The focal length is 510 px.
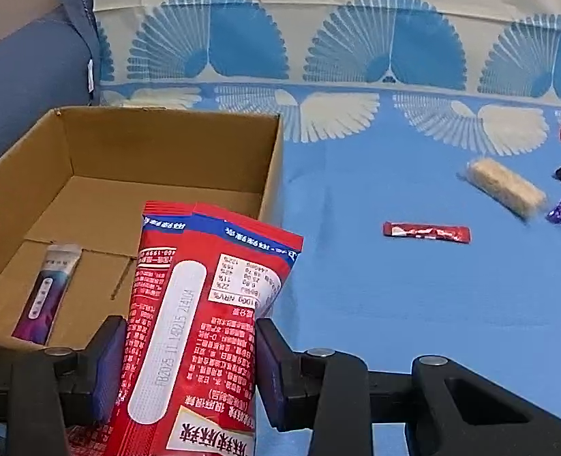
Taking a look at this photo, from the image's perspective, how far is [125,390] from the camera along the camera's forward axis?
118 millimetres

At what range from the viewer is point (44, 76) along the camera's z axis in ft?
2.193

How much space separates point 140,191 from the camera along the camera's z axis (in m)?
0.598

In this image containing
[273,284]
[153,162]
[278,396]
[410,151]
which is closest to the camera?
[278,396]

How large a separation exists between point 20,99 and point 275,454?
54.7 centimetres

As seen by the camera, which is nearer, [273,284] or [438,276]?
[273,284]

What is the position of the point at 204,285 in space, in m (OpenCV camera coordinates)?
(-0.022, 0.017, 0.144)

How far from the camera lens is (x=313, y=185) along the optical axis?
2.163 feet

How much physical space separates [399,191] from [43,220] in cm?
43.8

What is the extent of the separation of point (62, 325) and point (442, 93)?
2.235ft

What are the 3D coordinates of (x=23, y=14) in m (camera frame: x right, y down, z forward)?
(-0.571, -0.490, 0.983)

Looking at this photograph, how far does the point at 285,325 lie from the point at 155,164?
0.255 m

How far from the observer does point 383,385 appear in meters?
0.099

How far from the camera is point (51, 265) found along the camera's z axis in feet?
1.558

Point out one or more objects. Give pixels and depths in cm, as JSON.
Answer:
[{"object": "tall red snack pouch", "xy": [206, 298], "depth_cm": 14.1}]

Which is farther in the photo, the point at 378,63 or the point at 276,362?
the point at 378,63

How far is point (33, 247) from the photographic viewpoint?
0.508m

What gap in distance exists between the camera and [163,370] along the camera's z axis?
0.123 meters
